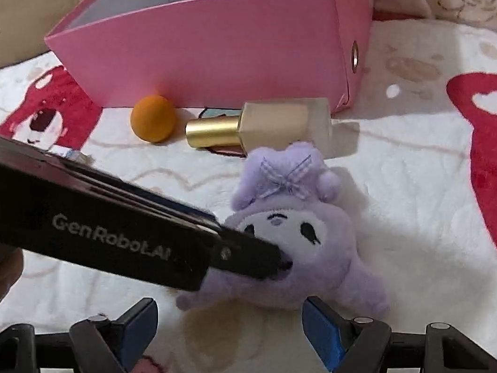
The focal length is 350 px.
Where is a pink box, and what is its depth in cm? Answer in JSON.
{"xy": [213, 36], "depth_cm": 22.6}
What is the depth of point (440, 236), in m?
0.18
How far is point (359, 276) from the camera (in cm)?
16.3
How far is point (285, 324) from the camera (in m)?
0.18
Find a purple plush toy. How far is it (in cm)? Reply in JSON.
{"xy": [291, 238], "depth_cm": 17.1}
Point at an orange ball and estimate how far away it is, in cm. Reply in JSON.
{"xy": [153, 119], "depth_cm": 28.5}
